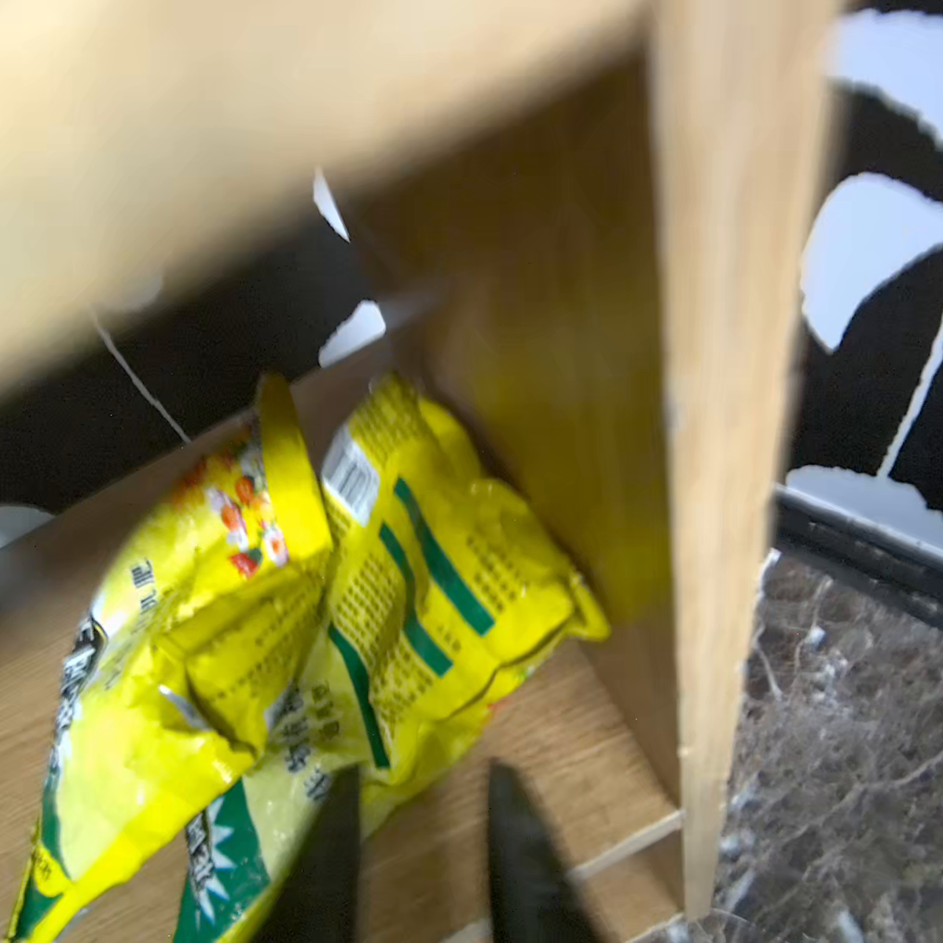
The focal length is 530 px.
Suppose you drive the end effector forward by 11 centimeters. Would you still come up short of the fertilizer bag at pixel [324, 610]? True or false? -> False
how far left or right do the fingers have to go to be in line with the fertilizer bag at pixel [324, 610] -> Left by 2.5 centimeters
